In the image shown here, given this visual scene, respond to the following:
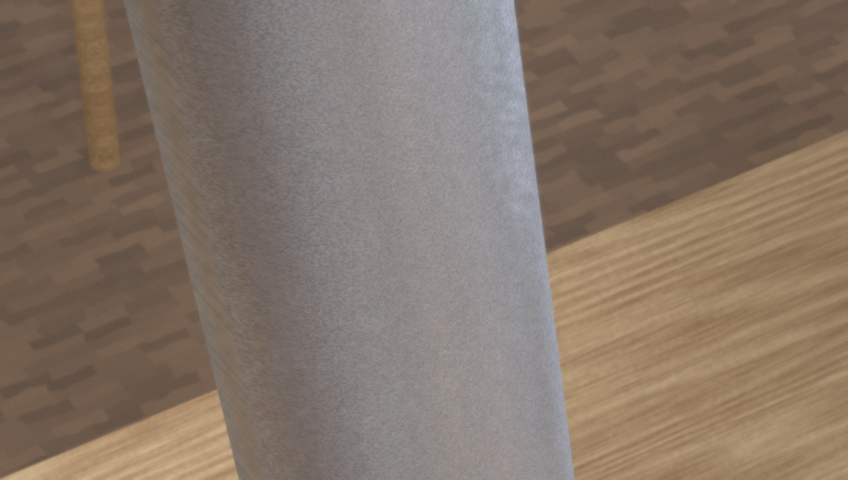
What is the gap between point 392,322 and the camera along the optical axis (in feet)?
2.190

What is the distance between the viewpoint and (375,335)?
2.194 feet

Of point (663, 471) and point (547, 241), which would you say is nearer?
point (663, 471)

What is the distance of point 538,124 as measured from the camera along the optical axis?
285.0cm

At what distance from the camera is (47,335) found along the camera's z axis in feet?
8.675

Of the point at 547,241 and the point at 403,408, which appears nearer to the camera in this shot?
the point at 403,408

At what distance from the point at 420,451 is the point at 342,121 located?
0.103 meters

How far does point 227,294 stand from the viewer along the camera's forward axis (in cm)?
67.6

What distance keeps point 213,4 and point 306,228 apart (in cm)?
6.1

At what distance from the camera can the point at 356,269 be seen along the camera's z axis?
2.150 ft

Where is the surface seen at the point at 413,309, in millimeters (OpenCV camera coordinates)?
(-2, 15, 667)

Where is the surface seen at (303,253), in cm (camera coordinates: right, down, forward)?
(-2.6, 0.3, 65.3)

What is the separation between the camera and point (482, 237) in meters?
0.667

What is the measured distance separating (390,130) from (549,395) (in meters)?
0.115

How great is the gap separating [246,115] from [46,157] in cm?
222.1

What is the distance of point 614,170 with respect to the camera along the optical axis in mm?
2798

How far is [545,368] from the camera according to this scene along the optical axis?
2.350 feet

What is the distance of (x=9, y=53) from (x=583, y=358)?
5.477 ft

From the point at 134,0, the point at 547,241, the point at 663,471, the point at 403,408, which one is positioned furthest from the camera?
the point at 547,241

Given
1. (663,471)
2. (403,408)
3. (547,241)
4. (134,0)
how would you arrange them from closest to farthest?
(134,0)
(403,408)
(663,471)
(547,241)

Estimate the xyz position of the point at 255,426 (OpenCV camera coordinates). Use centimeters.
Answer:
(-3.9, 4.3, 70.6)

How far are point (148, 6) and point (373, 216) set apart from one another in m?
0.066
